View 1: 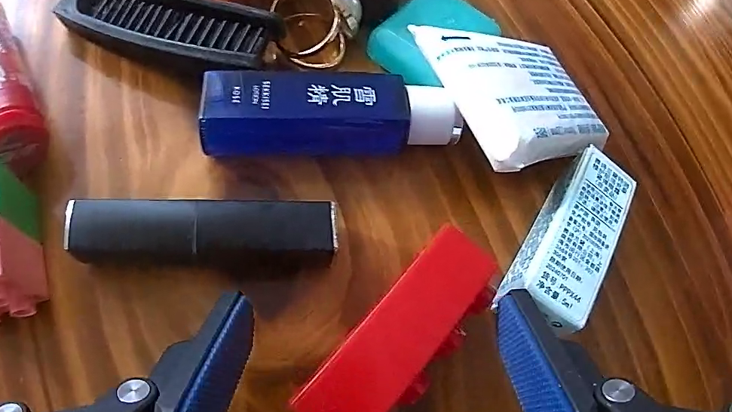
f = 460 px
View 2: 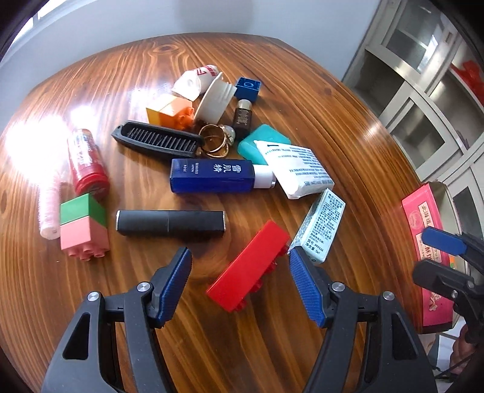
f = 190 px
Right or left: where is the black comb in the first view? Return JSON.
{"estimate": "left"}

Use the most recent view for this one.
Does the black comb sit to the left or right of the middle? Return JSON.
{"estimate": "left"}

